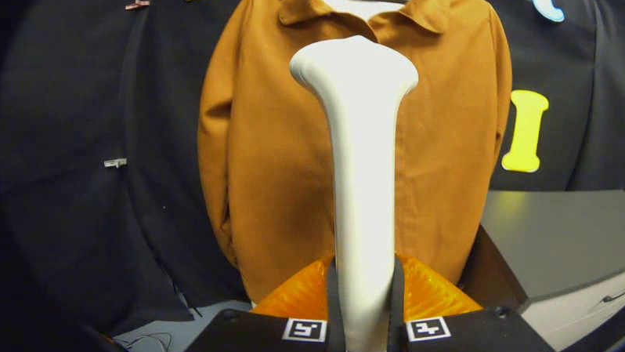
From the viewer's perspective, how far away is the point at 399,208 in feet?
1.02

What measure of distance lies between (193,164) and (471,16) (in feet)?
2.92

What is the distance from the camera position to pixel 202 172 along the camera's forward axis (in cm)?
36.2

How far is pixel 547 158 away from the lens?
0.61 meters

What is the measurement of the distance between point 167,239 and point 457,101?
124.3cm

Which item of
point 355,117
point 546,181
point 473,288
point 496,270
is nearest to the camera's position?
point 355,117

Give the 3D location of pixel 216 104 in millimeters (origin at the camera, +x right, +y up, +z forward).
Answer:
(-139, 107, 329)

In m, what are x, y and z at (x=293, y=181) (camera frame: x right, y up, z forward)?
(-0.025, -0.008, 0.332)

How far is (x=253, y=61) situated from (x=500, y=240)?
0.41 metres

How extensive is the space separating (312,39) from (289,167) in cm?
19.0

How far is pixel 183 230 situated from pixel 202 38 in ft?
2.75

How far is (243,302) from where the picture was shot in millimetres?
1306

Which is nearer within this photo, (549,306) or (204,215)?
(549,306)

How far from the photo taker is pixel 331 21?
264 millimetres

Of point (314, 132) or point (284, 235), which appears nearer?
point (314, 132)

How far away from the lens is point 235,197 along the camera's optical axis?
34.3 cm

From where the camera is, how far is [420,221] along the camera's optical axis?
12.13 inches

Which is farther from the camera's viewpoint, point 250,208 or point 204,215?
point 204,215

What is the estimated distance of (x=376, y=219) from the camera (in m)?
0.12

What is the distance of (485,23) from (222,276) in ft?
4.30

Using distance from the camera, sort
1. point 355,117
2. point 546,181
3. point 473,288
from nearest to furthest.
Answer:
point 355,117, point 473,288, point 546,181

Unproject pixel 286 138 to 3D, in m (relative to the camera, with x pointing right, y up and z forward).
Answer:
(-0.034, 0.053, 0.320)

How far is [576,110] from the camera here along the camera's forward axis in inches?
20.27
